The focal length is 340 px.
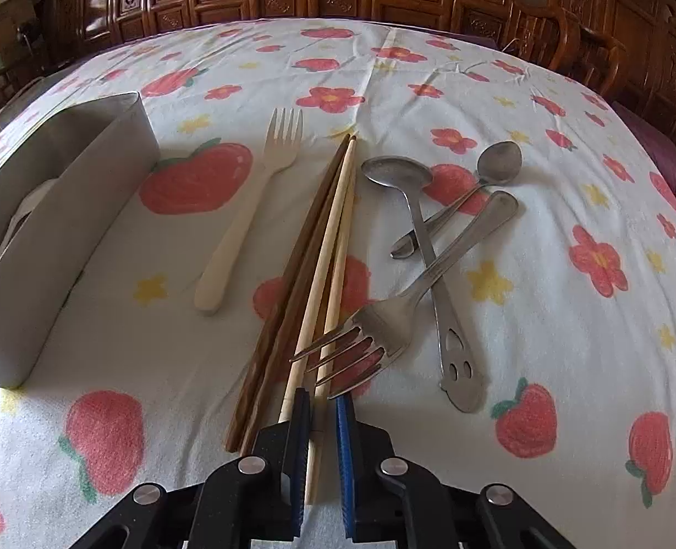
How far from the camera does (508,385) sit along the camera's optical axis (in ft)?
0.424

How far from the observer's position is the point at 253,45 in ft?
1.265

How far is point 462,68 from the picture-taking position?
0.353 m

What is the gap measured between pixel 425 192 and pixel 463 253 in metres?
0.048

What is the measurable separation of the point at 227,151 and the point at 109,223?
94mm

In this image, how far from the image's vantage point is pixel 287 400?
12.3cm

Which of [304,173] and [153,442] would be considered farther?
[304,173]

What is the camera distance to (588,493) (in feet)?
0.320

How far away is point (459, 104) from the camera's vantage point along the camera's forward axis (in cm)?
27.9

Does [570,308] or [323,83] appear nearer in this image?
[570,308]

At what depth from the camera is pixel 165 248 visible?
168mm

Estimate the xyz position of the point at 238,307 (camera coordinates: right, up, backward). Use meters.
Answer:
(-0.045, -0.014, -0.148)

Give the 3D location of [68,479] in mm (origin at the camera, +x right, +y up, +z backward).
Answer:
(-122, -87, -94)

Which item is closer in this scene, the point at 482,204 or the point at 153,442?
the point at 153,442

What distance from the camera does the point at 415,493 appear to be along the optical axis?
0.064 metres

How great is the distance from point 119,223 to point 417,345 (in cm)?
18.8

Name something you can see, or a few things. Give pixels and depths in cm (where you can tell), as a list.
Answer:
- cream fork (249, 210): 18.4 cm
- pale chopstick (311, 466)
- steel fork (404, 298): 15.2 cm

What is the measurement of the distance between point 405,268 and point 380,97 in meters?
0.192
